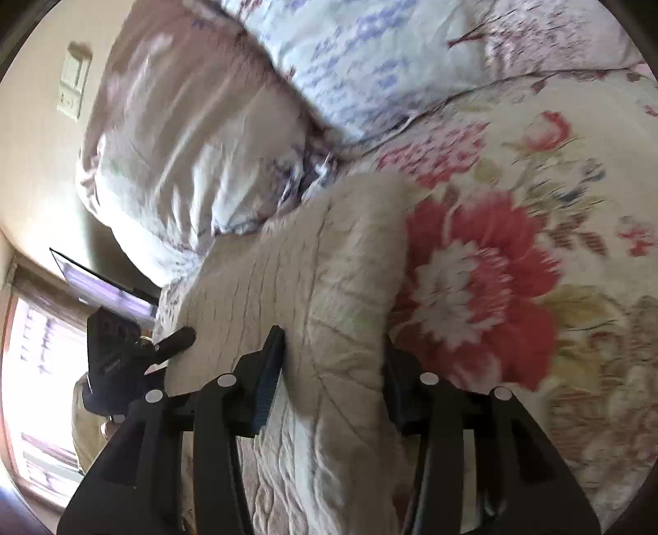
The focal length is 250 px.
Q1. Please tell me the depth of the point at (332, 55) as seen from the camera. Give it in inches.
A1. 5.7 inches

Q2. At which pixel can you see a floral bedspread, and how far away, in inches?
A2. (515, 247), 4.0 inches

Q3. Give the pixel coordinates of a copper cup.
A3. not in the image

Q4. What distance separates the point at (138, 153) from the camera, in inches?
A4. 8.1 inches

